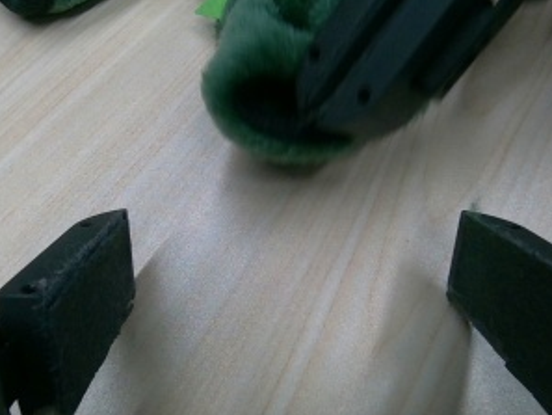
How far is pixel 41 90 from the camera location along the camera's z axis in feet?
0.432

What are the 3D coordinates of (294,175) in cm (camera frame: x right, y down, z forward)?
(0.5, -0.9, 12.0)

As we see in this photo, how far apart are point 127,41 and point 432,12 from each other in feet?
0.365

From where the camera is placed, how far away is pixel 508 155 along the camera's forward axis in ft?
0.416

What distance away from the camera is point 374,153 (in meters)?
0.125

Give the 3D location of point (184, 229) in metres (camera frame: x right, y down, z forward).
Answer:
(-0.025, 0.006, 0.110)

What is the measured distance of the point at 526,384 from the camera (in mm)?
69

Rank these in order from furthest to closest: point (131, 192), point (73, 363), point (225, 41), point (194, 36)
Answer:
1. point (194, 36)
2. point (131, 192)
3. point (225, 41)
4. point (73, 363)

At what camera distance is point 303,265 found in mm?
107

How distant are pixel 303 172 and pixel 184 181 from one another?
3.5cm

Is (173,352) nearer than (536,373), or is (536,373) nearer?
(536,373)

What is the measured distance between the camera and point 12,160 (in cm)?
11.8

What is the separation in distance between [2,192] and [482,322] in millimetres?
127

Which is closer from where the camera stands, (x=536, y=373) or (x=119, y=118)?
(x=536, y=373)

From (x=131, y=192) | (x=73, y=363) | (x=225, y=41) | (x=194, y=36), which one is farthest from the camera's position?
(x=194, y=36)

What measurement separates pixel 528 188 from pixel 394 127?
56 millimetres

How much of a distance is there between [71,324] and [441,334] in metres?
0.083

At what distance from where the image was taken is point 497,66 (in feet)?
0.476

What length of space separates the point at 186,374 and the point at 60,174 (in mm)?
70

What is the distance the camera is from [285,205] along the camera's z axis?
0.115 metres

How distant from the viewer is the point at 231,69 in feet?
0.285

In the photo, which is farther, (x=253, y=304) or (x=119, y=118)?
(x=119, y=118)

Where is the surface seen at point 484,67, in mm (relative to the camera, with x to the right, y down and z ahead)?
(73, -49, 144)
